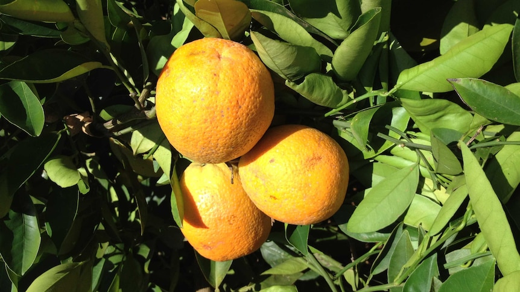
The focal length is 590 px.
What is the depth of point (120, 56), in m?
0.43
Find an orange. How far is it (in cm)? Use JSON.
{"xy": [215, 99], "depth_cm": 37.0}
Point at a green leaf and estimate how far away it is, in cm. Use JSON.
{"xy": [458, 61], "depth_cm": 37.9}
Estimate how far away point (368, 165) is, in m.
0.46
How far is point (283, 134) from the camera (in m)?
0.42
